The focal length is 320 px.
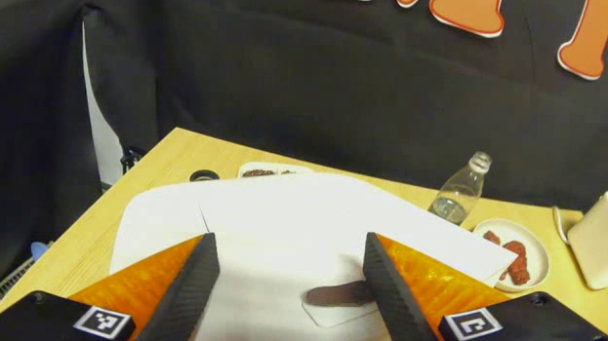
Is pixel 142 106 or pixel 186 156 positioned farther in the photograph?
pixel 142 106

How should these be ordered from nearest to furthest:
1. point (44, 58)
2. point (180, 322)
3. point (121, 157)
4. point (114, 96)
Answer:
point (180, 322) → point (44, 58) → point (114, 96) → point (121, 157)

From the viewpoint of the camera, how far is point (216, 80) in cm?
64.1

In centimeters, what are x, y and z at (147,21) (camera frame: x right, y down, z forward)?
(-39.3, -40.8, 62.3)

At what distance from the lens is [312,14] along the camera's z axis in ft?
1.62

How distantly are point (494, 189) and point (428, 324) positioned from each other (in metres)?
0.73

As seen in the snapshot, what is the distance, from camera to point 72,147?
767mm

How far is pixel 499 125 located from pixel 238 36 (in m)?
0.58

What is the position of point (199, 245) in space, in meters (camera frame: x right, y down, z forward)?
(-0.050, 0.044, 0.145)

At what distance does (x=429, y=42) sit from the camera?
48.3 cm

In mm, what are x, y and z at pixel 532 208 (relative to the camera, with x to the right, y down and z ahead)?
(571, 138, 631)

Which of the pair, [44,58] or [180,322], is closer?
[180,322]

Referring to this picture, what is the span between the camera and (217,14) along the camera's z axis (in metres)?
0.53

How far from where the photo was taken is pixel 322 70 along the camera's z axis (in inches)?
22.38

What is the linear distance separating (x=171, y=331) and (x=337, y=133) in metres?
0.60

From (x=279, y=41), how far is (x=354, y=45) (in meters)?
0.15

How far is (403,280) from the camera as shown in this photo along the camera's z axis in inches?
4.48

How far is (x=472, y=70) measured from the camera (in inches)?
19.70

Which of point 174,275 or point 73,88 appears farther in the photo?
point 73,88

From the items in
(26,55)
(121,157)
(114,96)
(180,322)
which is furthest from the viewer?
(121,157)

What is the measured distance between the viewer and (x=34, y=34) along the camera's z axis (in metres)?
0.45

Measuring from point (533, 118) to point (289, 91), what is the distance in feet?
1.77

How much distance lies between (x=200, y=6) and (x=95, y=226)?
520mm
